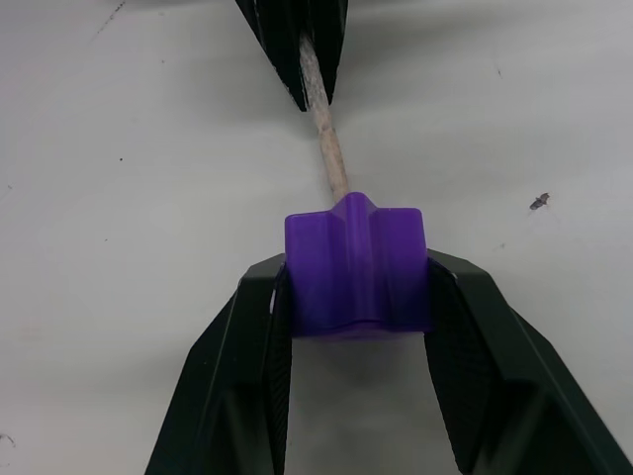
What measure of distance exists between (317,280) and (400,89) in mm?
74

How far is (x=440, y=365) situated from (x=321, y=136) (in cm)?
6.5

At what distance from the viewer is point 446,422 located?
77 millimetres

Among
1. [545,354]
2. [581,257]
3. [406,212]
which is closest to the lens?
[545,354]

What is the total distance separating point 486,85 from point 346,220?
3.22 inches

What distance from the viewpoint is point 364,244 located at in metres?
0.078

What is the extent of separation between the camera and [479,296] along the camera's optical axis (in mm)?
68

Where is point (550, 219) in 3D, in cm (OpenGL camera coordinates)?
(6.8, 0.4, -11.2)

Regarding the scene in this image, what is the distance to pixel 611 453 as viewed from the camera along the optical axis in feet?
0.166

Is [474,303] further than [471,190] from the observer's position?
No

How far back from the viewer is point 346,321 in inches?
2.98

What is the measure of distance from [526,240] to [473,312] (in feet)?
0.183

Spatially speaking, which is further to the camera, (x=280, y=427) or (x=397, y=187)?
(x=397, y=187)

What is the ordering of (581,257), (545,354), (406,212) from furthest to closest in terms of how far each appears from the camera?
(581,257)
(406,212)
(545,354)

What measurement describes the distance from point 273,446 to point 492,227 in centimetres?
8.2

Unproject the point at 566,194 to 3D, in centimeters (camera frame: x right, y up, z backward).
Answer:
(7.5, 1.2, -11.5)

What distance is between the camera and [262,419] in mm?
61

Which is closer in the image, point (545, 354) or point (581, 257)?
point (545, 354)

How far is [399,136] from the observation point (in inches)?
4.66

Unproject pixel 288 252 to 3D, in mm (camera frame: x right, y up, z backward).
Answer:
(-6, -4, -86)

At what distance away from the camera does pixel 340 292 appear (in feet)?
0.258

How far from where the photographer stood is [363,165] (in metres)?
0.115

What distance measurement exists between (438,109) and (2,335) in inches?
5.57
